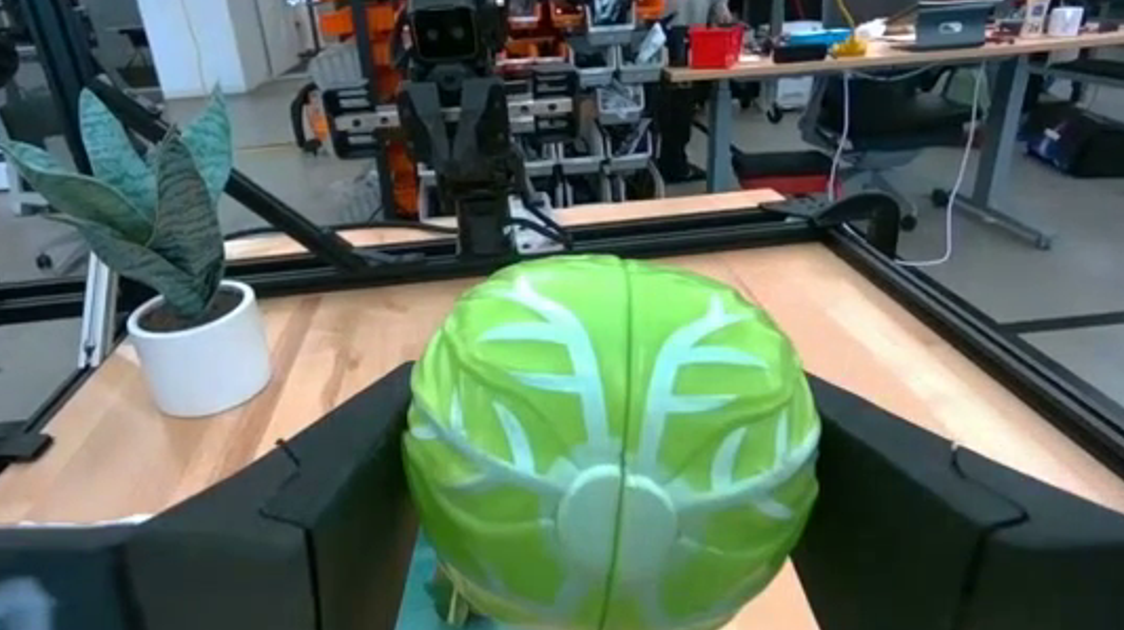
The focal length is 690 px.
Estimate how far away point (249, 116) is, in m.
4.992
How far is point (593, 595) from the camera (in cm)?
7.6
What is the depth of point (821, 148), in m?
3.082
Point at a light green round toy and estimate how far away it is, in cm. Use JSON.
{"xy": [612, 437], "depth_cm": 7.4}
